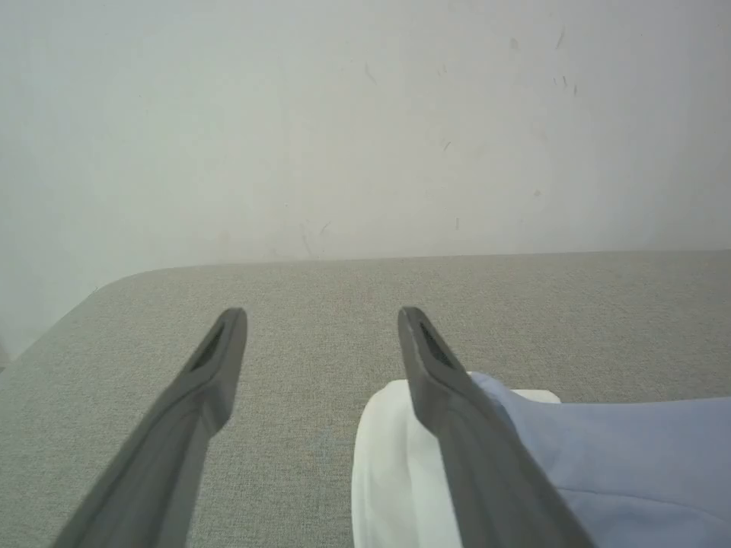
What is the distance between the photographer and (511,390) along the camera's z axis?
0.259 meters

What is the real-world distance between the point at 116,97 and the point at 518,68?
600 mm

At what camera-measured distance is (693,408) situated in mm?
248

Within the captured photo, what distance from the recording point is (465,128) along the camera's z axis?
1.924 feet

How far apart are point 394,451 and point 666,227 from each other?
2.272 feet

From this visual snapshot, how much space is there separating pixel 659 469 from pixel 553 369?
8.7 centimetres

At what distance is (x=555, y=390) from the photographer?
26.8cm

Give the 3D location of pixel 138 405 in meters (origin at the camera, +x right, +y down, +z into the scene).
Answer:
(-0.175, 0.102, 0.270)

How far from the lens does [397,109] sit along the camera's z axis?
0.571m

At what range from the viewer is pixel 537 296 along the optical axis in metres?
0.386

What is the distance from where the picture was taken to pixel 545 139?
1.958 ft

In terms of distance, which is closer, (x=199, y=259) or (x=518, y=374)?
(x=518, y=374)

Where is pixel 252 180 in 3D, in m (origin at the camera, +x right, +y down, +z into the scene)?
(-0.190, -0.156, 0.621)

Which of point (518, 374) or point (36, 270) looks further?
point (36, 270)

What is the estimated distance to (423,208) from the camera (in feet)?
2.120

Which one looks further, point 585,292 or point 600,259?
point 600,259

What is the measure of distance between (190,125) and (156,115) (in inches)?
2.18
